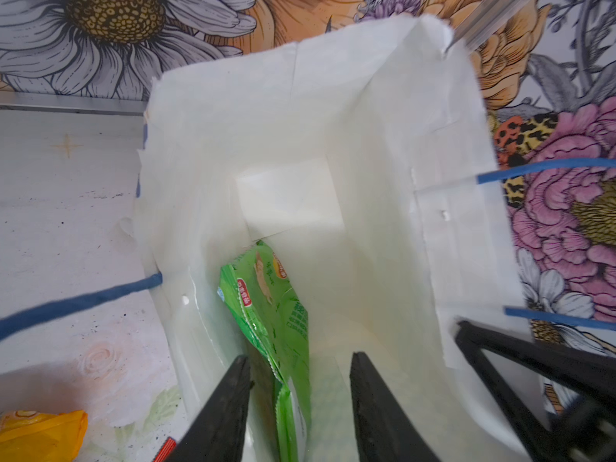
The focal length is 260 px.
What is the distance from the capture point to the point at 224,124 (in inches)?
8.11

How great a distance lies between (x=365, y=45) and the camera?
0.567 ft

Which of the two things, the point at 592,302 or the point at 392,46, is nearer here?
the point at 392,46

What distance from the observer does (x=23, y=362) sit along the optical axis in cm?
27.5

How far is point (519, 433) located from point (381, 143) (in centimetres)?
19.4

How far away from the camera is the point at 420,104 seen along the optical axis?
17.9cm

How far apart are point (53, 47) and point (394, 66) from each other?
421 millimetres

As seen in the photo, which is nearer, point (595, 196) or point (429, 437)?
point (429, 437)

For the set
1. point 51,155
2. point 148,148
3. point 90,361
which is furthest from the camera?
point 51,155

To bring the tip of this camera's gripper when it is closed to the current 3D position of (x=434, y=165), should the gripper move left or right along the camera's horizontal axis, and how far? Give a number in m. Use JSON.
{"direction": "right", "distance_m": 0.090}

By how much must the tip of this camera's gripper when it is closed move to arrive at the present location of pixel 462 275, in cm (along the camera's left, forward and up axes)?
(-10.6, 8.1, 2.1)

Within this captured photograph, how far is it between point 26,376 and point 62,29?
37.4 cm

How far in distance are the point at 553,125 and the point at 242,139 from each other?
0.512 m

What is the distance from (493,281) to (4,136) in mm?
545

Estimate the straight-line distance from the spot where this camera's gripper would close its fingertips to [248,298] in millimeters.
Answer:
111

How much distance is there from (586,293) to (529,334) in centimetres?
42.7

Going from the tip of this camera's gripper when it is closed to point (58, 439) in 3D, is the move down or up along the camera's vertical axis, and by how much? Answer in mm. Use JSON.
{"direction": "down", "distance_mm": 130}

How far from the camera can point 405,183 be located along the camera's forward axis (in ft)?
0.659

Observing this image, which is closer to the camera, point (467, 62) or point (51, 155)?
point (467, 62)

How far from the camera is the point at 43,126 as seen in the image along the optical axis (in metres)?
0.340

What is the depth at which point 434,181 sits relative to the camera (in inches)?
7.09

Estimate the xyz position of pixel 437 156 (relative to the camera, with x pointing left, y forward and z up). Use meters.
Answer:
(-0.088, 0.176, 0.047)

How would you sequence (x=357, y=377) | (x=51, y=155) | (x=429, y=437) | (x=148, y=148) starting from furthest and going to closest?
(x=51, y=155) → (x=429, y=437) → (x=148, y=148) → (x=357, y=377)

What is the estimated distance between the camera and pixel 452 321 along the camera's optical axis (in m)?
0.184

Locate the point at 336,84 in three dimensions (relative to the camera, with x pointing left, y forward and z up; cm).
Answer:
(-2.2, 20.0, 10.7)

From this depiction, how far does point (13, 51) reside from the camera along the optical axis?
0.305 m

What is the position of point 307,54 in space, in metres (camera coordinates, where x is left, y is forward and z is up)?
(0.001, 0.165, 0.107)
